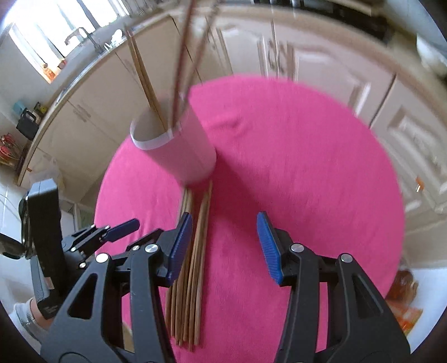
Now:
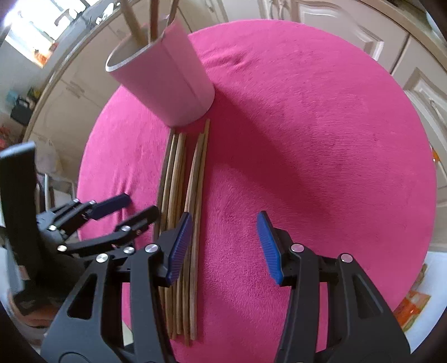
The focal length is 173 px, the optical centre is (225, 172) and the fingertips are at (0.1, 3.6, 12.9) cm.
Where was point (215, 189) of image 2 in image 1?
[217, 234]
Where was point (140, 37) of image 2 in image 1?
[159, 111]
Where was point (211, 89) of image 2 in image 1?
[213, 153]
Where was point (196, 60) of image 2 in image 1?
[202, 133]
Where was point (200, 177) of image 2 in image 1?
[205, 226]
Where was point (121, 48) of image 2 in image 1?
[143, 119]
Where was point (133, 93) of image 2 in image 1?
[154, 160]
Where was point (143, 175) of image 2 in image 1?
[158, 219]
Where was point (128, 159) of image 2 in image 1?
[145, 204]
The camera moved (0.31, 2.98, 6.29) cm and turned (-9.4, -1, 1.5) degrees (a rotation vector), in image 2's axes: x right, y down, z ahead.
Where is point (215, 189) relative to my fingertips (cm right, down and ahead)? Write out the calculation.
Match in image 1: (217, 234)
Lens distortion: too large to triangulate
Depth by eye ≈ 16.1 cm
Right of the camera = (x - centre x) · depth / focal length = (215 - 225) · 16.1 / 173 = -0.9 cm
Down from the camera = (y - centre y) · depth / focal length = (189 - 172) · 16.1 / 173 = 1.6 cm
From the fingertips = (right, down, depth) - fingertips = (-0.9, 1.6, 16.1) - (0.1, 3.6, 12.9) = (-1.0, -2.0, 3.2) cm
Would closing now pinch that exact spot? no
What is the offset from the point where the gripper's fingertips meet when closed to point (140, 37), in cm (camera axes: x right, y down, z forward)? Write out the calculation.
Match in image 1: (159, 111)
Lens distortion: too large to triangulate
Depth by eye ≈ 11.8 cm
Right of the camera ≈ -8.5 cm
Down from the camera ≈ -13.7 cm
From the fingertips = (right, down, depth) - fingertips = (-8.5, -13.7, 11.8) - (0.1, 3.6, 12.9) = (-8.6, -17.3, -1.1) cm
Would closing now pinch that exact spot? no
